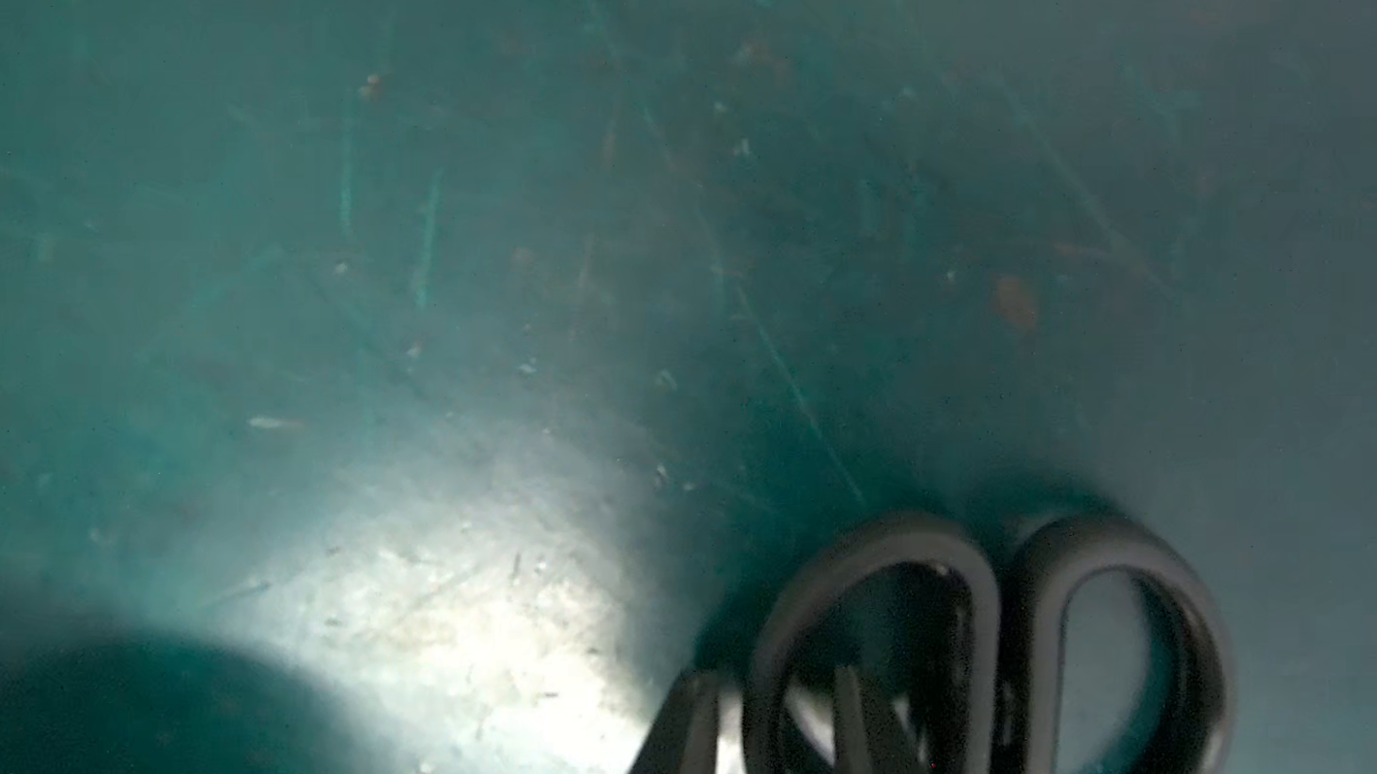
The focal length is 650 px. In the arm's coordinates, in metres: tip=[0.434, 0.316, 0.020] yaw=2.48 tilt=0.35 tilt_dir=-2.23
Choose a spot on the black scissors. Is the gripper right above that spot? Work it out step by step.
Black scissors: pixel (1033, 682)
Going straight down, the gripper lands at: (774, 731)
Gap right in the image: about 0.034 m
Gap up in the image: about 0.011 m
Image right, in the arm's axes = (cos(yaw), sin(yaw)) = (cos(2.48), sin(2.48)) = (-0.789, 0.614)
Image up, in the arm's axes = (-sin(yaw), cos(yaw)) = (-0.614, -0.789)
Move = gap right * image right + gap up * image up = 0.034 * (-0.789, 0.614) + 0.011 * (-0.614, -0.789) = (-0.034, 0.012) m
Target = tip + move = (0.434, 0.316) + (-0.034, 0.012) = (0.400, 0.328) m
Length of the move = sqrt((-0.034)^2 + 0.012^2) = 0.036 m
Lined up (within 0.02 m)? 0.036 >= 0.02, so no
